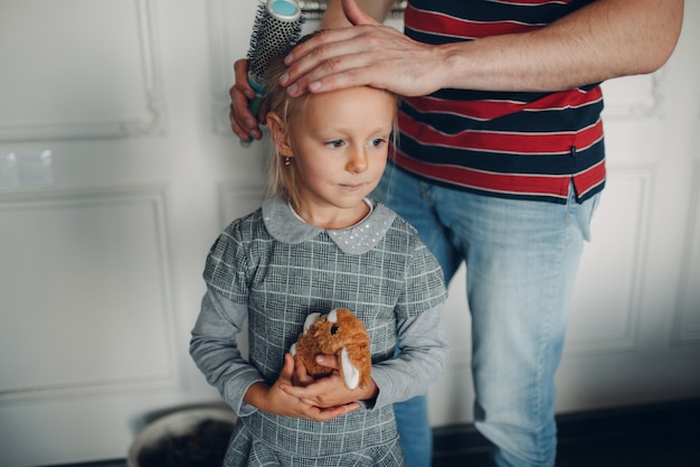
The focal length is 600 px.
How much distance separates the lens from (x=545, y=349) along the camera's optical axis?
1148mm

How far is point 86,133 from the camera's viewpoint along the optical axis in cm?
147

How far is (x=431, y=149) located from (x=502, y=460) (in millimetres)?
644

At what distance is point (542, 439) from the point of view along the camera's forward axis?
1.19 metres

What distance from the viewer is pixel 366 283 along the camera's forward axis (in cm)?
94

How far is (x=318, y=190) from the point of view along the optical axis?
0.91 m

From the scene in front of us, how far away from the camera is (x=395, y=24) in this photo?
151 cm

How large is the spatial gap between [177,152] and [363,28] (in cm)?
80

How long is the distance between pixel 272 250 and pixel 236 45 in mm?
726

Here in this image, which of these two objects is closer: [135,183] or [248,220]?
[248,220]

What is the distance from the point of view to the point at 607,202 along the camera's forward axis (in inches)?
67.9

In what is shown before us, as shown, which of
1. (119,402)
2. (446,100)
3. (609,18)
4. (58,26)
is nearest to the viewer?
(609,18)

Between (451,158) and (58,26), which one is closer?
(451,158)

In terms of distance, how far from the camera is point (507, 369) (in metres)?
1.16

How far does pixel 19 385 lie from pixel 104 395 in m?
0.22

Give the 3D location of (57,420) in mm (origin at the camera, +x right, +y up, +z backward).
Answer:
(-815, -520, -1675)

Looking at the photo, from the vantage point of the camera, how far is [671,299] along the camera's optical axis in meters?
1.87

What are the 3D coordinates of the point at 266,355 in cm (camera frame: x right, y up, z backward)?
(-14, -20, -98)

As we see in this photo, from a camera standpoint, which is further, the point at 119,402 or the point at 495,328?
the point at 119,402

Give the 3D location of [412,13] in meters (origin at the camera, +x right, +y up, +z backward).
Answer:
(0.12, 0.42, -1.16)

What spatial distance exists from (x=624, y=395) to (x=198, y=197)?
1472mm

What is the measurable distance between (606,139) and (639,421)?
0.94 metres

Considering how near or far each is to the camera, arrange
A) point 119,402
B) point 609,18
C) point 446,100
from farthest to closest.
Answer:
1. point 119,402
2. point 446,100
3. point 609,18
